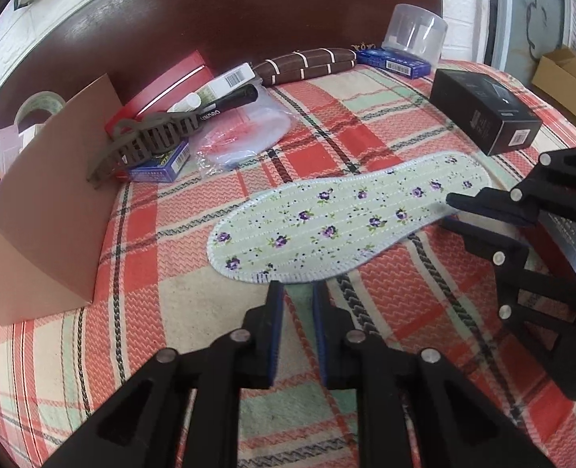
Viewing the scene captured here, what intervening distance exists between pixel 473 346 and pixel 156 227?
212mm

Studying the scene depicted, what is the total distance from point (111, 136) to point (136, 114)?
0.133 ft

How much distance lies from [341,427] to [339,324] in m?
0.051

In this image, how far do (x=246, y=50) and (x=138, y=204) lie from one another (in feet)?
0.771

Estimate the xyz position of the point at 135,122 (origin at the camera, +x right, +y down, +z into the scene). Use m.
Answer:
(-0.144, -0.102, 0.178)

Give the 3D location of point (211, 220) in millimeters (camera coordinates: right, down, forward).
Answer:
(-52, -9, 159)

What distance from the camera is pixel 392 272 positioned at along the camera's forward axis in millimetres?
118

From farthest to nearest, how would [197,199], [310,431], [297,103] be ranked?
[297,103], [197,199], [310,431]

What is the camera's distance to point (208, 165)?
180 millimetres

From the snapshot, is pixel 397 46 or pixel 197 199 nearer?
pixel 197 199

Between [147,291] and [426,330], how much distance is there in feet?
0.524

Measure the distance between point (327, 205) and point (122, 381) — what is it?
0.170m

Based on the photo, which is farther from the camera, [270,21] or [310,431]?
[270,21]

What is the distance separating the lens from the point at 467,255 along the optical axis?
0.113 meters

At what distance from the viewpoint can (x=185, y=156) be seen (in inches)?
7.99

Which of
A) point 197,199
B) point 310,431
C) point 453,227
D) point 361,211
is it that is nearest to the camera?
point 310,431

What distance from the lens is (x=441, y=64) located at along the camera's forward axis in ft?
0.893

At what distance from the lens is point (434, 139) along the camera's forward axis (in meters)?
0.167

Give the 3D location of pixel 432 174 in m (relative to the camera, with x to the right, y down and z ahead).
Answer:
(0.102, -0.041, 0.148)

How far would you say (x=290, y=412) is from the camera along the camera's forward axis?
8.8 centimetres

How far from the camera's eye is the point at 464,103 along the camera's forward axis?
153 millimetres

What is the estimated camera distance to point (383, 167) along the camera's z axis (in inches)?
6.29

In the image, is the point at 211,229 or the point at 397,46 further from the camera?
the point at 397,46
